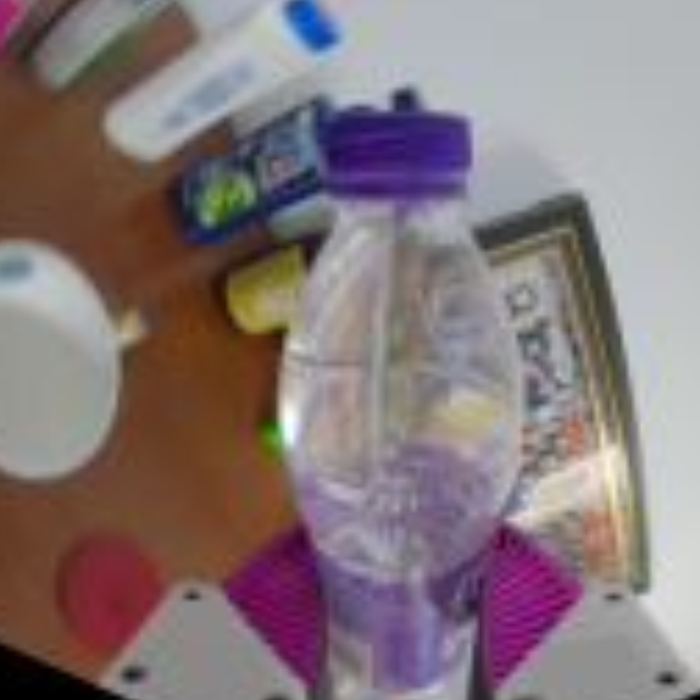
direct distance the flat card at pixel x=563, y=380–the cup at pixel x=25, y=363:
49.6 cm.
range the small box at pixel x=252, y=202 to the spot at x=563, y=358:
35.4 cm.
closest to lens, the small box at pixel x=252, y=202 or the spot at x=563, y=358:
The small box at pixel x=252, y=202.
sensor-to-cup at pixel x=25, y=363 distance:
19.4 cm.
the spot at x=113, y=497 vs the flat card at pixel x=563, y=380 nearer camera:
The spot at x=113, y=497.
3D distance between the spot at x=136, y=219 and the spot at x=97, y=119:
9.8 cm.
